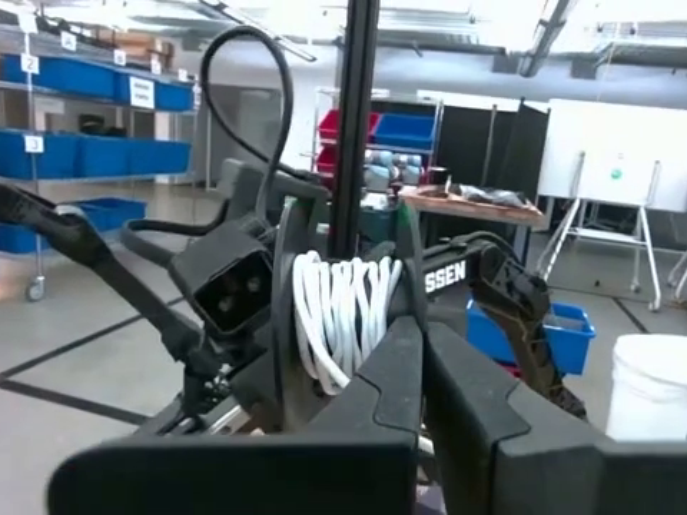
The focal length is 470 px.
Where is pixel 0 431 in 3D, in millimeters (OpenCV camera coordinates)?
(-1362, 694, 1938)

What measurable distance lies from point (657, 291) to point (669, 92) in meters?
2.103

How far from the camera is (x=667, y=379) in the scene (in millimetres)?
1507

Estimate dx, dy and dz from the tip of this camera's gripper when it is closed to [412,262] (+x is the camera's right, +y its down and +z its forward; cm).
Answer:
(0.0, -1.8, 1.5)

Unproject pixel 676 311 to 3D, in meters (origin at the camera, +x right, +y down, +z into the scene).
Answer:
(3.115, 0.503, 4.086)

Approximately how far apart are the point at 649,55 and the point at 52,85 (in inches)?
211.50

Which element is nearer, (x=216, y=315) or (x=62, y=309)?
(x=216, y=315)

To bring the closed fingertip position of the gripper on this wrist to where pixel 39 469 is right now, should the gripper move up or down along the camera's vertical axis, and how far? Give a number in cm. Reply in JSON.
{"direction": "down", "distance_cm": 74.4}

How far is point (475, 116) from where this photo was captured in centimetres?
389.3

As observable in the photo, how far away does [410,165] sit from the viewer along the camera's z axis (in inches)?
133.82

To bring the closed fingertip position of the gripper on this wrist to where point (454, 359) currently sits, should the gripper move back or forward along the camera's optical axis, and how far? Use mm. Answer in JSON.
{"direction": "back", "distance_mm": 27}

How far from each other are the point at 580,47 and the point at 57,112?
192.03 inches

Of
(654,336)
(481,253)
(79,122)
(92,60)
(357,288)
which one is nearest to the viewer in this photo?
(357,288)

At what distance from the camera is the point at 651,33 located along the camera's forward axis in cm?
420.7

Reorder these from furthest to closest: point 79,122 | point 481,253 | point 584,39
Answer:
point 584,39 → point 79,122 → point 481,253

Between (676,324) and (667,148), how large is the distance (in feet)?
5.615

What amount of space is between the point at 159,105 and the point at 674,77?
5.043 meters

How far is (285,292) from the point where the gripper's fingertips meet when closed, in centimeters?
4.0

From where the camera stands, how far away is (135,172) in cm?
408.5

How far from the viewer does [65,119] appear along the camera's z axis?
3.974m

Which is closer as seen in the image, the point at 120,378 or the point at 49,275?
the point at 120,378

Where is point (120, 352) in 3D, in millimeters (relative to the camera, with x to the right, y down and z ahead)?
(-1230, 530, 2661)

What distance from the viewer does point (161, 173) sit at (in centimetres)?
433.4

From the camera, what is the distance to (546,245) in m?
4.986

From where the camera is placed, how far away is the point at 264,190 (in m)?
0.318

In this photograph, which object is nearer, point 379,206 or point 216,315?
point 216,315

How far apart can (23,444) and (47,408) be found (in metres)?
0.256
